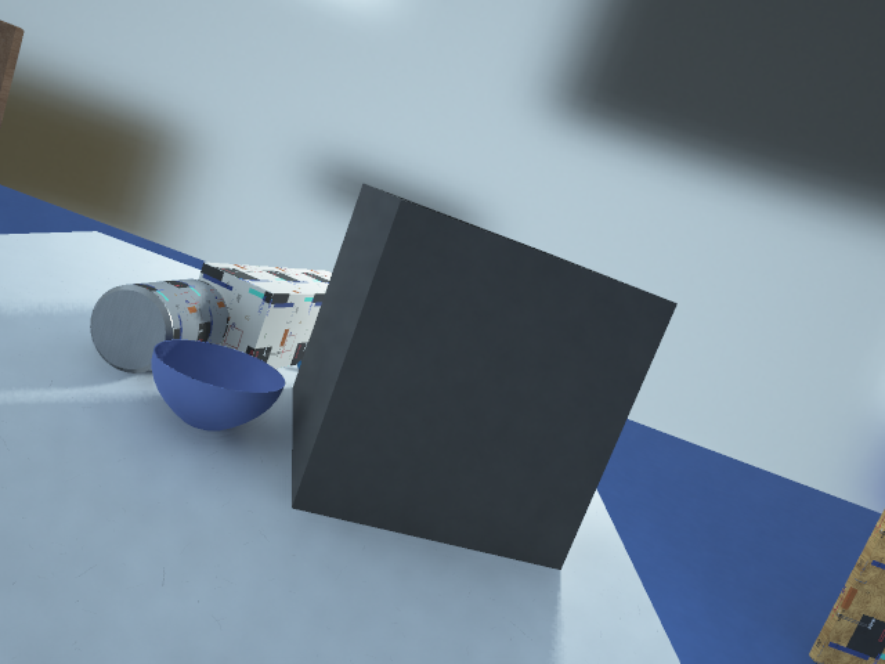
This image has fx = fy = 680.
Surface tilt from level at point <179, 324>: 64°
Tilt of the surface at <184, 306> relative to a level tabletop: 42°
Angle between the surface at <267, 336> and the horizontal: 90°
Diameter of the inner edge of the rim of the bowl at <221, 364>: 9.9 centimeters
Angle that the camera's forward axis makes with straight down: 80°
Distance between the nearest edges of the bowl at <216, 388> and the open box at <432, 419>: 2.1 centimeters
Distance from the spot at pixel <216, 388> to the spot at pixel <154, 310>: 12.0 centimeters
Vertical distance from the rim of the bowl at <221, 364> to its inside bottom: 4.3 centimeters
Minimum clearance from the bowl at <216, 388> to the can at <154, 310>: 1.3 centimeters
